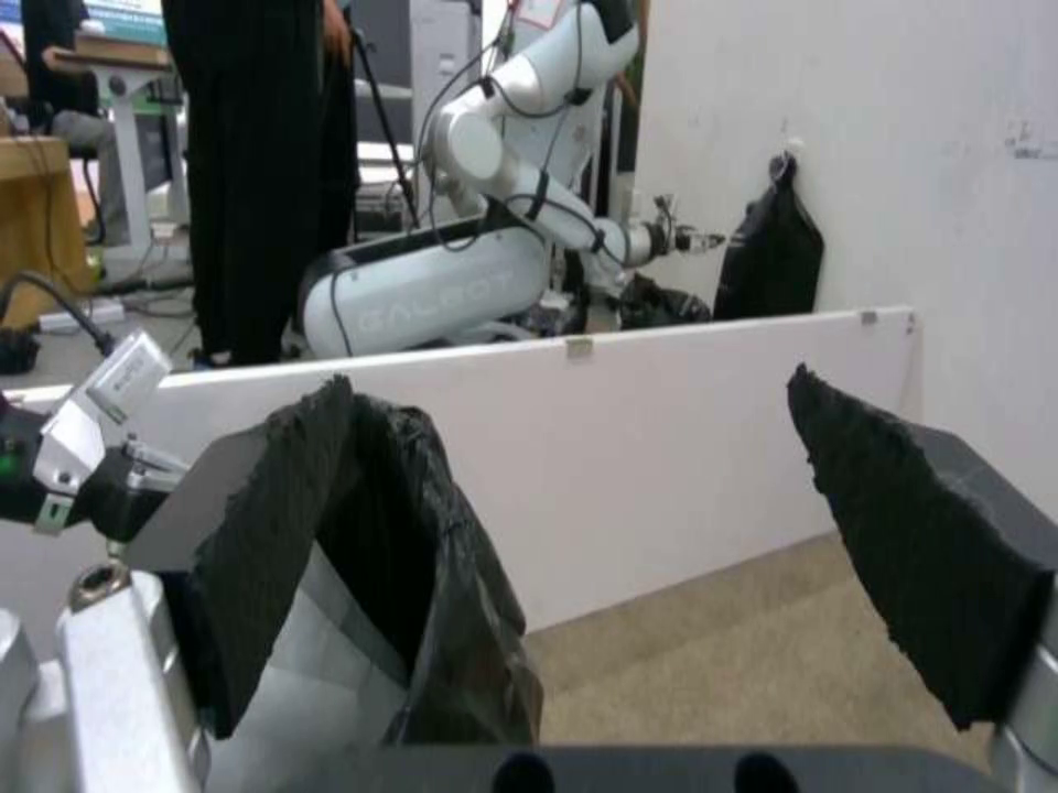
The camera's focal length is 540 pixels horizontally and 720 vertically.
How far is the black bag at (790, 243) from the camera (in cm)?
153.0
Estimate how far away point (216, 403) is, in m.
0.643
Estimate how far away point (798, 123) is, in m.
1.468
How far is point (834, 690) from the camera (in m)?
0.886
